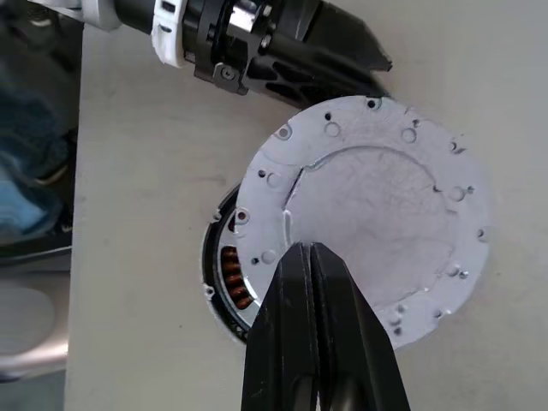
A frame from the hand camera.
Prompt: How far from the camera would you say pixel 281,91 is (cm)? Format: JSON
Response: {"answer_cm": 15}

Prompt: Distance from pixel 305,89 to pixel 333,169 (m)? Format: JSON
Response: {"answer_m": 0.06}

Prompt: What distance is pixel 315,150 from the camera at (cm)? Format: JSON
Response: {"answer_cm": 11}

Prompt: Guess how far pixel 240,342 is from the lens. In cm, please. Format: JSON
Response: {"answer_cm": 13}

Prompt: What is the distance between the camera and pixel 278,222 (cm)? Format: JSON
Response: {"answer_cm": 11}

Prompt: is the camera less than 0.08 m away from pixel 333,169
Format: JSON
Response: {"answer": false}

